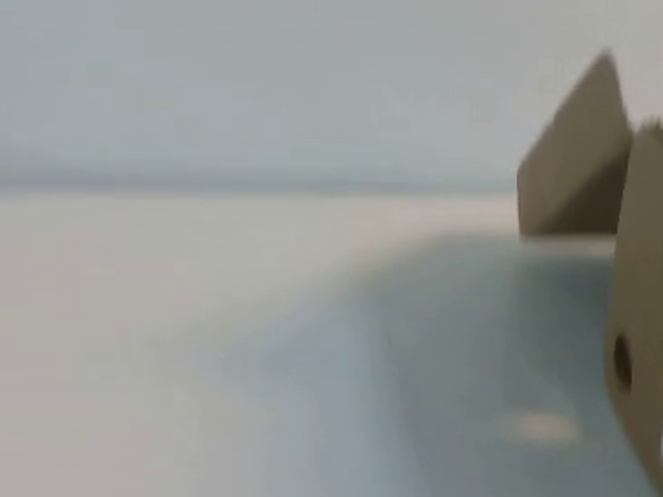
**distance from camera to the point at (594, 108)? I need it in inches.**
About 20.6 inches from the camera.

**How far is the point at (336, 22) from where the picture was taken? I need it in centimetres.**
I'd estimate 73.7 centimetres.

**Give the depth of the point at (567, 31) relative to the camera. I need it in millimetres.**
Roughly 748 millimetres from the viewpoint.

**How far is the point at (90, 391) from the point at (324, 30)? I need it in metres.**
Roughly 0.322 metres.

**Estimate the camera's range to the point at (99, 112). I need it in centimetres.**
About 75.5 centimetres from the camera.

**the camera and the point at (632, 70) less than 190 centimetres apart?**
yep

